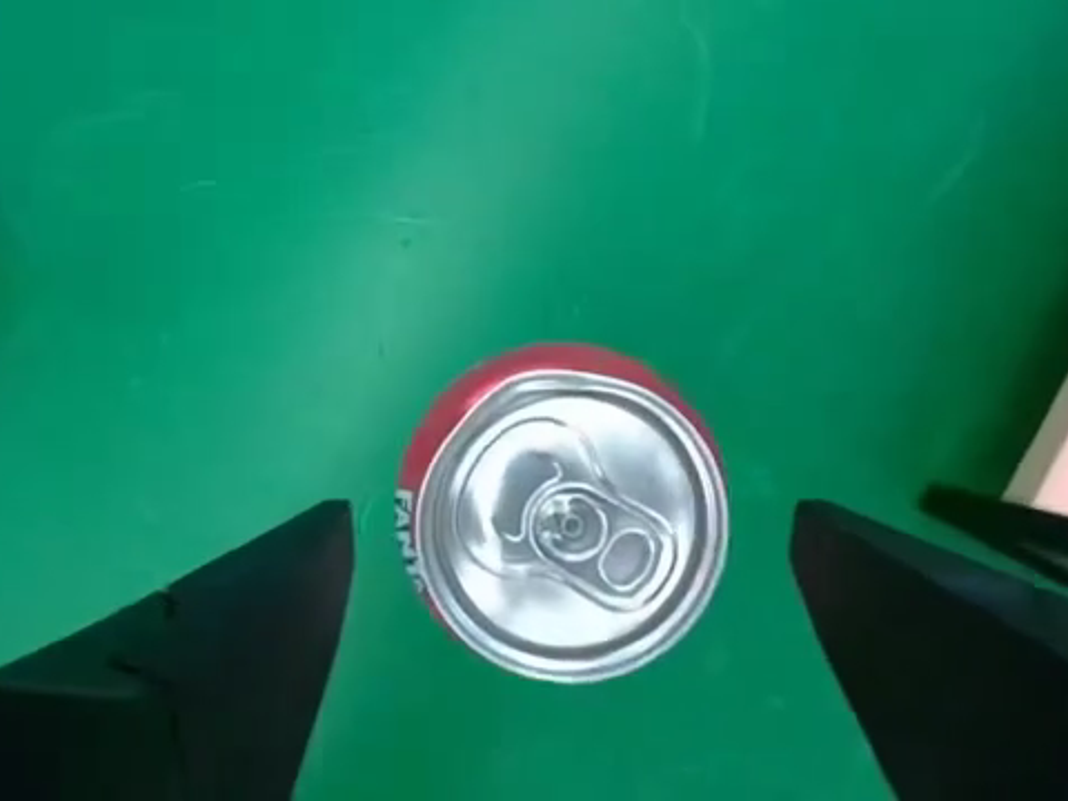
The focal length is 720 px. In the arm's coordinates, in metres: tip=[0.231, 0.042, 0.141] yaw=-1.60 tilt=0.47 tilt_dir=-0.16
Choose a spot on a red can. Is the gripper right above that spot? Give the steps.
Red can: at (564, 523)
Spot straight below the gripper: (570, 531)
Gap right in the image ≈ -0.001 m
Gap up in the image ≈ 0.001 m
Image right, in the arm's axes = (cos(yaw), sin(yaw)) = (cos(-1.60), sin(-1.60)) = (-0.029, -1.000)
Image up, in the arm's axes = (-sin(yaw), cos(yaw)) = (1.000, -0.029)
Move = gap right * image right + gap up * image up = -0.001 * (-0.029, -1.000) + 0.001 * (1.000, -0.029) = (0.001, 0.001) m
New position = tip + move = (0.231, 0.042) + (0.001, 0.001) = (0.232, 0.043) m
Distance to move = sqrt(0.001^2 + 0.001^2) = 0.001 m
Lined up (within 0.02 m)? 0.001 < 0.02, so yes
